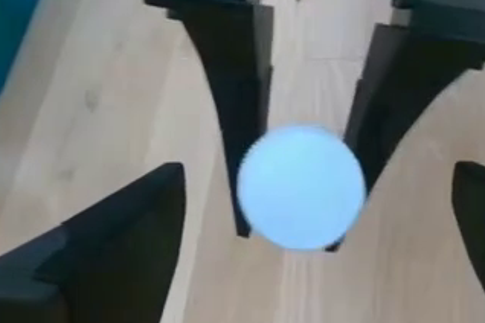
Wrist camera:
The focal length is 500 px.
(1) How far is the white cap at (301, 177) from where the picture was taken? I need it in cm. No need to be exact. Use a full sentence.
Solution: Looking through the camera, the white cap at (301, 177) is about 10 centimeters away.
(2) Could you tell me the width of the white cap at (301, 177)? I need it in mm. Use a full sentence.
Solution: Width-wise, the white cap at (301, 177) comes in at 26 millimeters.
